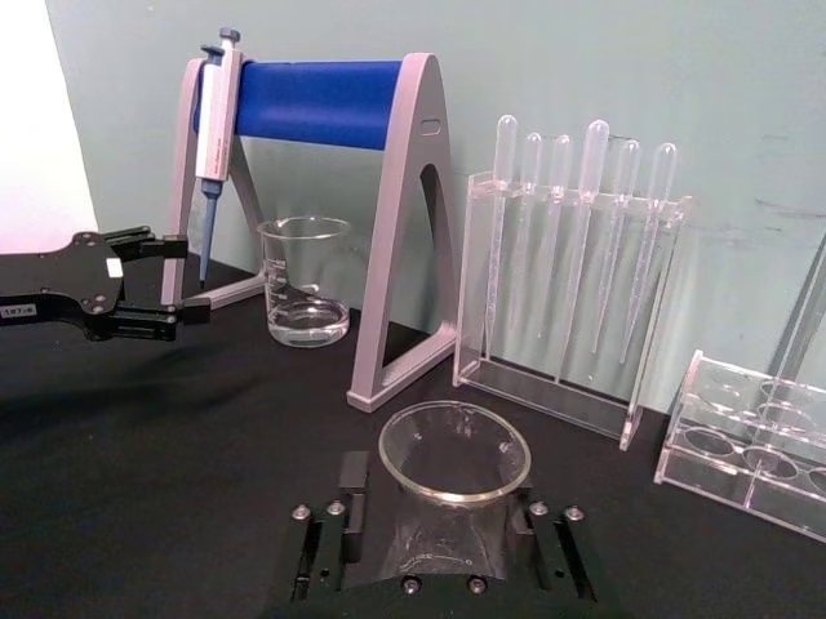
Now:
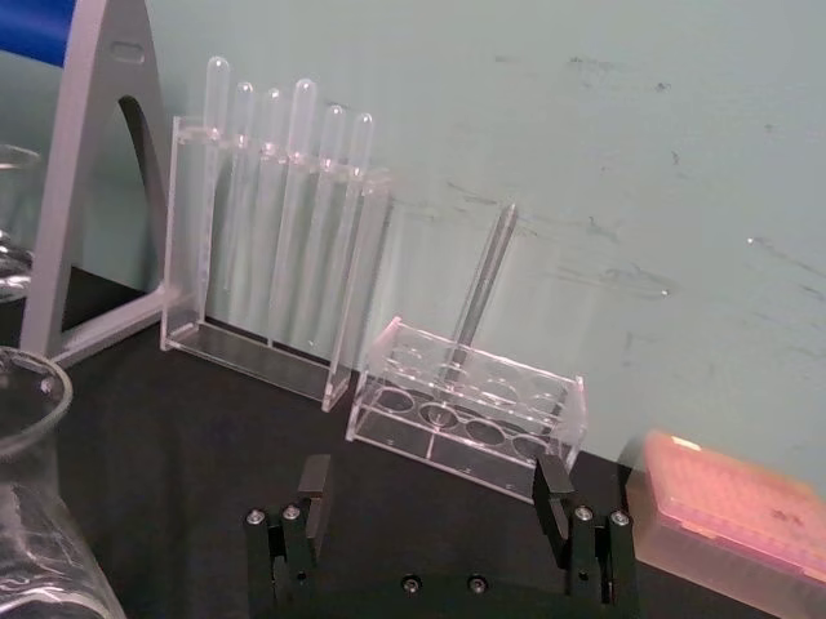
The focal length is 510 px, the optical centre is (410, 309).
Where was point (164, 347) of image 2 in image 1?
[456, 383]
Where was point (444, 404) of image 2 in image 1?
[769, 447]
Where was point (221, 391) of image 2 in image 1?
[517, 427]
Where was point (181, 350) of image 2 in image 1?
[470, 385]
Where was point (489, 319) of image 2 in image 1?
[820, 349]
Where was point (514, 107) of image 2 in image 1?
out of view
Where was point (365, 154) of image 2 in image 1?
[667, 184]
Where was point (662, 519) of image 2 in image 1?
out of view
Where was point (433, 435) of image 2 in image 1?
[760, 483]
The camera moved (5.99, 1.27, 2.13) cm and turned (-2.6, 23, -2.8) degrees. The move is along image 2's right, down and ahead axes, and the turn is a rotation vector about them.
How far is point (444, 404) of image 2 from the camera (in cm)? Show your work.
Same point in image 1: (769, 447)
Lens distortion: small
Without the rotation = (769, 447) rotated by (2.6, -23, 2.8) degrees = (513, 412)
Shift in x = 513 - 444 = 69 px
Pixels from centre = 513 - 410 = 103 px
Depth = (focal length * move right - pixels from centre * move ahead) / shift = (510 * 5.99 - 103 * 2.13) / 69 = (3054.9 - 219.39) / 69 = 2835.51 / 69 = 41.1 cm
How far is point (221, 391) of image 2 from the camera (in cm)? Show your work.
Same point in image 1: (517, 427)
Lens distortion: small
Without the rotation = (517, 427) rotated by (2.6, -23, 2.8) degrees = (304, 403)
Shift in x = 304 - 221 = 83 px
Pixels from centre = 304 - 410 = -106 px
Depth = (focal length * move right - pixels from centre * move ahead) / shift = (510 * 5.99 - (-106) * 2.13) / 83 = (3054.9 - (-225.78)) / 83 = 3280.68 / 83 = 39.5 cm
